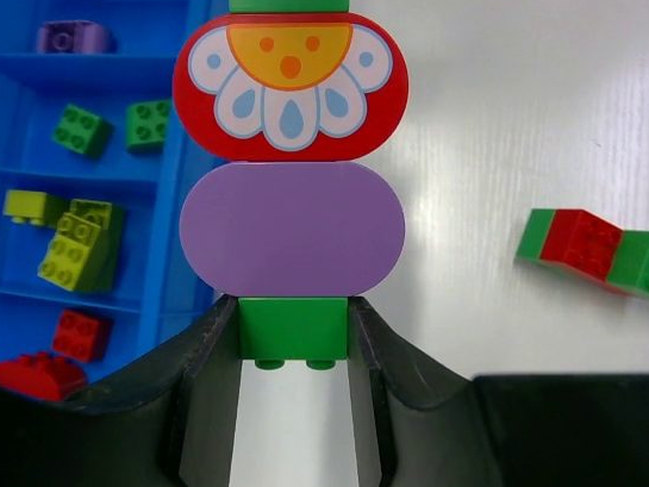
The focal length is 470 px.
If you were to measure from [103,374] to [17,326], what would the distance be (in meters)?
0.086

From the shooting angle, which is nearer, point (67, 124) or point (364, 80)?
point (364, 80)

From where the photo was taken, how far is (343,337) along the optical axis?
13.4cm

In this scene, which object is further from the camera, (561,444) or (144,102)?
(144,102)

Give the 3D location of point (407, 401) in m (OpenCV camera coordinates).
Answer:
(0.012, 0.022, 0.065)

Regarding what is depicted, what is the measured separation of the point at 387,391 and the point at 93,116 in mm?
352

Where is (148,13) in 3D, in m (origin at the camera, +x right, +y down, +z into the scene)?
(-0.143, -0.187, 0.376)

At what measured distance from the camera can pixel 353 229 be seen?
0.129 metres

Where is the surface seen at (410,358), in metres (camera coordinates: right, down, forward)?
(0.017, 0.023, 0.092)

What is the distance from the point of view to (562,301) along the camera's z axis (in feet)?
0.963

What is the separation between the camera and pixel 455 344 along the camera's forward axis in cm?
30.3

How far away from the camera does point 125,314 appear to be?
34.5 cm

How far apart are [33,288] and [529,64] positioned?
385 mm

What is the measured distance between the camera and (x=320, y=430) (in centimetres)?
31.3

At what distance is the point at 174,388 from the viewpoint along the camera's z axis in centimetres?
7.6

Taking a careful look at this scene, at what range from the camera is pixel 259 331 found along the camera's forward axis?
13.4cm

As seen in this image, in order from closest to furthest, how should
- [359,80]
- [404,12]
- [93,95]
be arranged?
[359,80], [404,12], [93,95]

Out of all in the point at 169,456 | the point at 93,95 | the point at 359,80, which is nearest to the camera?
the point at 169,456

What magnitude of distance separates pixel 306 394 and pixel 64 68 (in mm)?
292

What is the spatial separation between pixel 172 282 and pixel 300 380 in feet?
0.368

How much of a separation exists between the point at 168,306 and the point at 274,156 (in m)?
0.175

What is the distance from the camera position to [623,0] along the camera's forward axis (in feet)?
1.009

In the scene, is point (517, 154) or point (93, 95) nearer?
point (517, 154)
